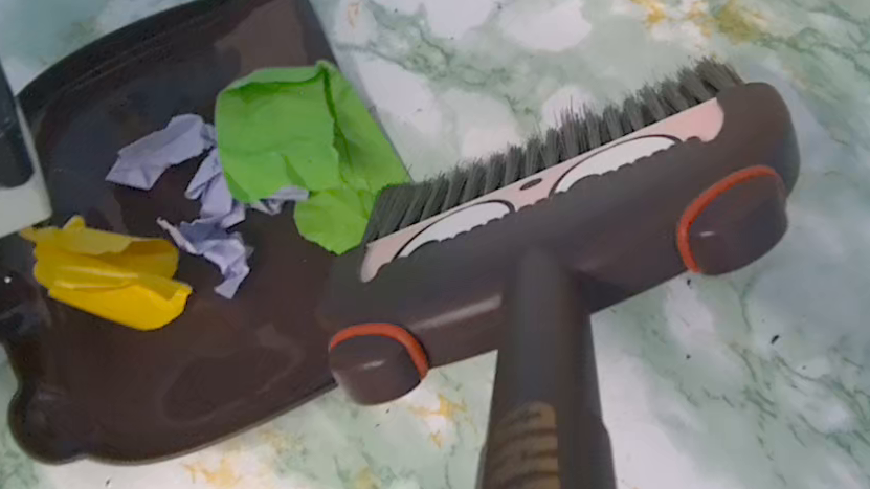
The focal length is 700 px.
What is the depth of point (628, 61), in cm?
30.0
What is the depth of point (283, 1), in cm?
31.1
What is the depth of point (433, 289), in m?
0.16
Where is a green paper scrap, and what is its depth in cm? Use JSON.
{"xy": [295, 126], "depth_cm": 26.5}
